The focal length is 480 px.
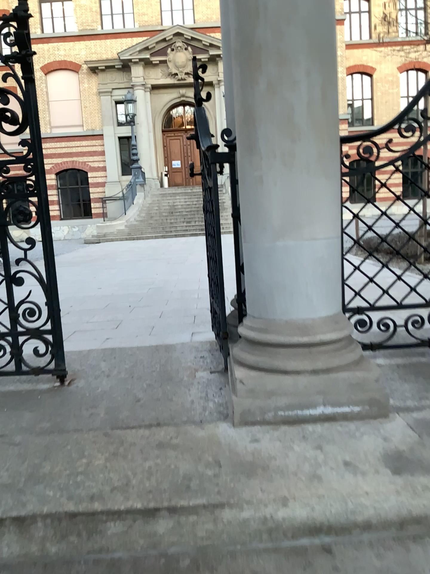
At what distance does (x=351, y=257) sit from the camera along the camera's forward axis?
90.8 inches

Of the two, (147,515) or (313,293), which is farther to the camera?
(313,293)

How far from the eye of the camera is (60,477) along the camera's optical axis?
4.80 feet

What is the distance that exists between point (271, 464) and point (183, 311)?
2.52 m

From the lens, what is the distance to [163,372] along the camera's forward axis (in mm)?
2406

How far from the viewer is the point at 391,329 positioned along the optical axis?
7.83 ft

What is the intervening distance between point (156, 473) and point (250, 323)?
670 millimetres

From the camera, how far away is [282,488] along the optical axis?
1362mm

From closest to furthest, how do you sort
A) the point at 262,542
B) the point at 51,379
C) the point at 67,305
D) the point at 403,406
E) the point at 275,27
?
the point at 262,542 → the point at 275,27 → the point at 403,406 → the point at 51,379 → the point at 67,305

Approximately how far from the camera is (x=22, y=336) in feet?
7.70

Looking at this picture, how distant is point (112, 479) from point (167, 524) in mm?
272

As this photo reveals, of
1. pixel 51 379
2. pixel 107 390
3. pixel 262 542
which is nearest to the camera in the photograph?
pixel 262 542

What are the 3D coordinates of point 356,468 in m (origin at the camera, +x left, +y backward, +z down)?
(-0.42, -1.40, 0.55)

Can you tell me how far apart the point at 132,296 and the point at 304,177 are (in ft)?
10.2

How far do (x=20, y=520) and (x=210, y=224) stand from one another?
1447mm

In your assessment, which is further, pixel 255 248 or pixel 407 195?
pixel 407 195

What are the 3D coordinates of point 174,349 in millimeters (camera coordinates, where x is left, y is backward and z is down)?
(240, -2902, 420)

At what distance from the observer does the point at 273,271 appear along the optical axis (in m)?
1.76

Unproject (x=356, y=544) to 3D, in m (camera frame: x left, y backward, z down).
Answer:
(-0.38, -1.26, 0.70)

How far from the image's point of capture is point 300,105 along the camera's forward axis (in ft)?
5.51

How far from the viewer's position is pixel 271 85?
1681 millimetres

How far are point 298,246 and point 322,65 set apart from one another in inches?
25.8

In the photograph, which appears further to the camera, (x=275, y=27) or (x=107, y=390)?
(x=107, y=390)
